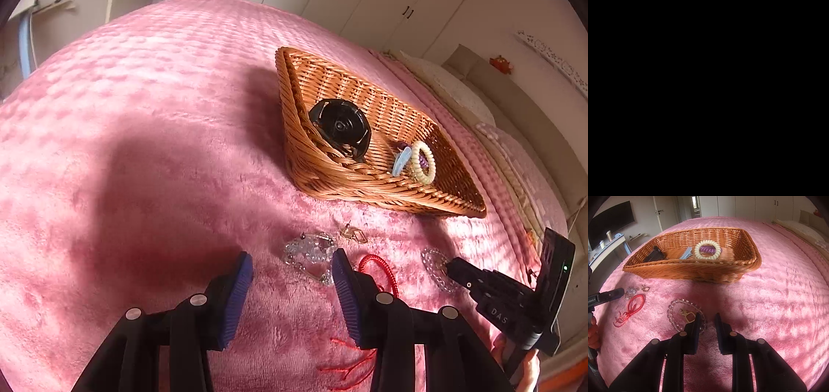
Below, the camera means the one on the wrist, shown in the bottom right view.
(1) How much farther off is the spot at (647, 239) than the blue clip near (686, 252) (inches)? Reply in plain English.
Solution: Something like 48 inches.
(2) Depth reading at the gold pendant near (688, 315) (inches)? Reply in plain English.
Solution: About 5 inches from the camera.
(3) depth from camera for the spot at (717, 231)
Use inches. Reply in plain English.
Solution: I'd estimate 9 inches.
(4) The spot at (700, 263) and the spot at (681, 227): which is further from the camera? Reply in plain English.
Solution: The spot at (681, 227) is further.
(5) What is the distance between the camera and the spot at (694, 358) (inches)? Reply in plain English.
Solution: The spot at (694, 358) sits about 4 inches away.
